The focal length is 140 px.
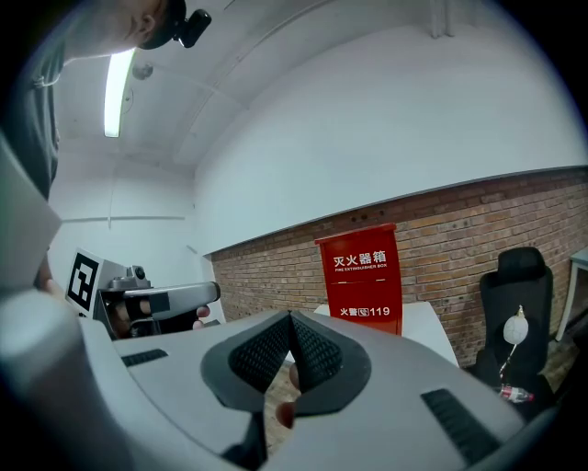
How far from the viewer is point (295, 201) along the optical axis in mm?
1061

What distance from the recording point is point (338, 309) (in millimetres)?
620

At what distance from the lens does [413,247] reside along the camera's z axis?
0.718 meters

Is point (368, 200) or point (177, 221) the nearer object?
point (368, 200)

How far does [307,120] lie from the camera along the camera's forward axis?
0.949 metres

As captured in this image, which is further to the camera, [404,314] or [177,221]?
[177,221]

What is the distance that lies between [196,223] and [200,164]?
1.160 meters

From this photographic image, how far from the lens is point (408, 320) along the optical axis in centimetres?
58.4

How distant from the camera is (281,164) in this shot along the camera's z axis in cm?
112.1

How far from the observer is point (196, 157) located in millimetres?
2102

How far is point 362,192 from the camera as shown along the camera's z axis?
2.553ft

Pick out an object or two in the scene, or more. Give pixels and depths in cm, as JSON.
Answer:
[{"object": "box", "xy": [362, 277], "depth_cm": 55.4}]

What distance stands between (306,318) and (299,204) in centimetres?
100.0

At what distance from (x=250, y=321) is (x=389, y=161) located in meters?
0.973

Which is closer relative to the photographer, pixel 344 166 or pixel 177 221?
pixel 344 166

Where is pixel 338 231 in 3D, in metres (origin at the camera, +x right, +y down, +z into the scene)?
(0.332, -0.041, 1.008)

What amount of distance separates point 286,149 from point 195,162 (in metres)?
2.307

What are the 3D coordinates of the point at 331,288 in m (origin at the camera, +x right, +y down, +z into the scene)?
(0.180, 0.250, 0.639)
